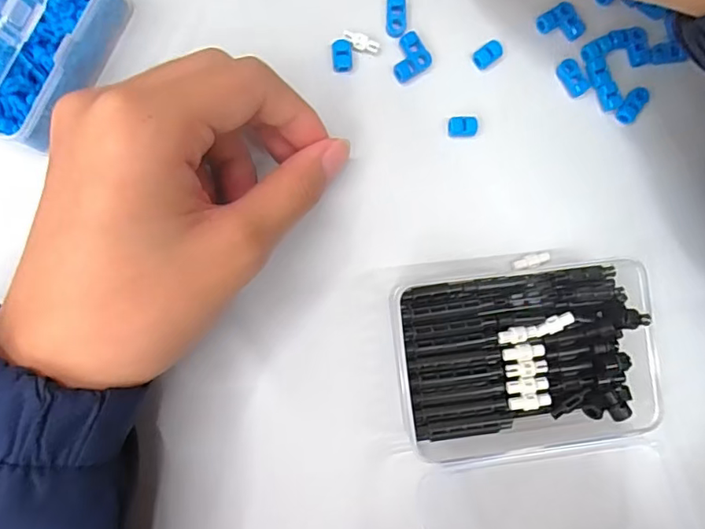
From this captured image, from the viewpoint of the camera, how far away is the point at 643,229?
0.226 meters

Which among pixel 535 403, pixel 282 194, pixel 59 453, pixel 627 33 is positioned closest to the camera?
pixel 59 453

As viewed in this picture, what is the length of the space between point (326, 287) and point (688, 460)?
6.64 inches

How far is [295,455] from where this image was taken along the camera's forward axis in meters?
0.210

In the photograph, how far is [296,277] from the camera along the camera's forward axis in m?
0.213

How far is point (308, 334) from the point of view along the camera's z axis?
0.214 m

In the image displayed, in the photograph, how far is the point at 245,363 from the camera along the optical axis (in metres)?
0.210

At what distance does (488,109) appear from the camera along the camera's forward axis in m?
0.223

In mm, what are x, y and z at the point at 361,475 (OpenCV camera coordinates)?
(4, 84, 213)

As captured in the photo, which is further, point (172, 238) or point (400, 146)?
point (400, 146)

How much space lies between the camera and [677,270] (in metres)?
0.229

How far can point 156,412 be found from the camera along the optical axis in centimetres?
20.6

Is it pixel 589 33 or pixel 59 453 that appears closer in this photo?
pixel 59 453

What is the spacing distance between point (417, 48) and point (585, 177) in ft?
0.293

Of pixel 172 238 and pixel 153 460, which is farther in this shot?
pixel 153 460

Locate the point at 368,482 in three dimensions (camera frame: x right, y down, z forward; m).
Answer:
(0.006, 0.087, 0.213)

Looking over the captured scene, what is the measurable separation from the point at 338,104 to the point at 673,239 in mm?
153

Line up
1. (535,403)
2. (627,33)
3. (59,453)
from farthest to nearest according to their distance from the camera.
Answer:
(627,33) → (535,403) → (59,453)

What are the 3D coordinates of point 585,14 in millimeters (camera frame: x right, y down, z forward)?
(98, -106, 225)

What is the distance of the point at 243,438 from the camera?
20.9cm

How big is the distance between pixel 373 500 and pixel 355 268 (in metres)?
0.092

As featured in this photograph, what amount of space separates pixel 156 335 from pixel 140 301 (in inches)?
0.49

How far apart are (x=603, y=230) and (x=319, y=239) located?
12.0 cm
